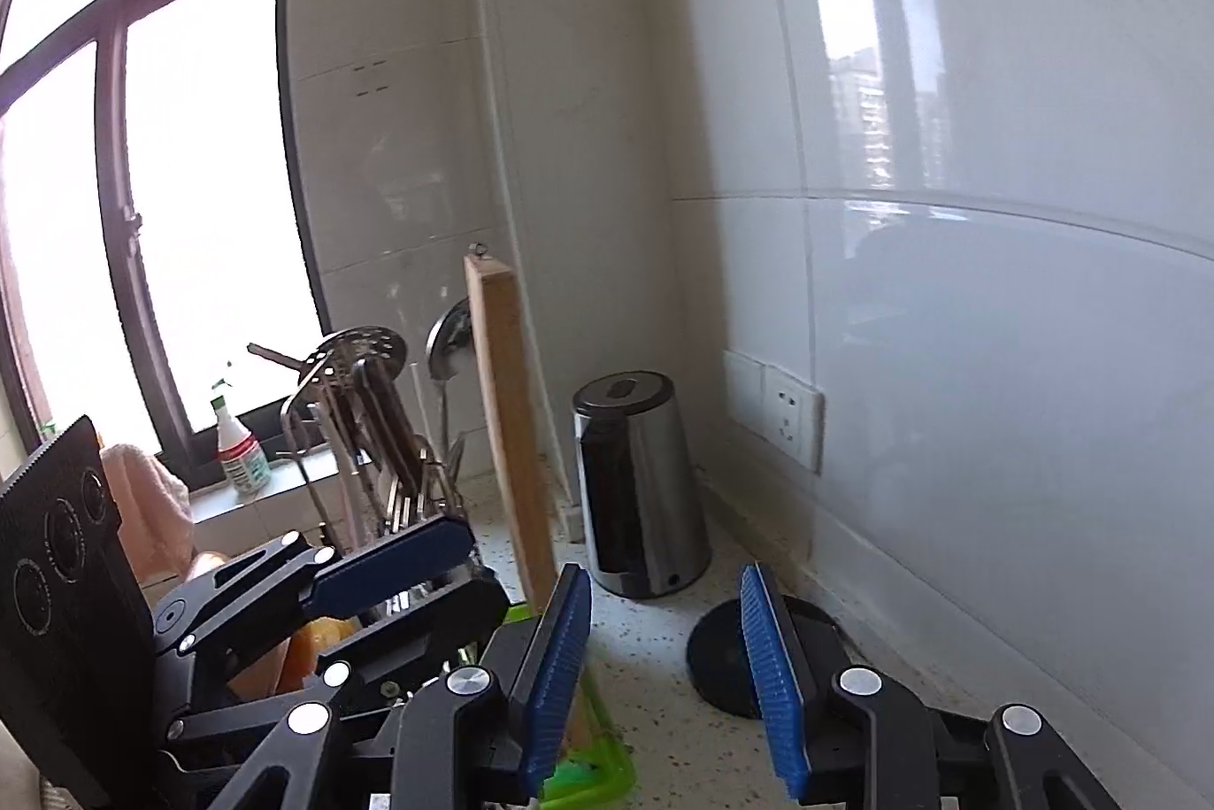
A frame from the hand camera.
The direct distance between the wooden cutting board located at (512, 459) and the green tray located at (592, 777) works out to 30.6 centimetres.
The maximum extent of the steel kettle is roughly 26.4 centimetres.
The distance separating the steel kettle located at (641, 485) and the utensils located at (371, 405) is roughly 30.7 centimetres.
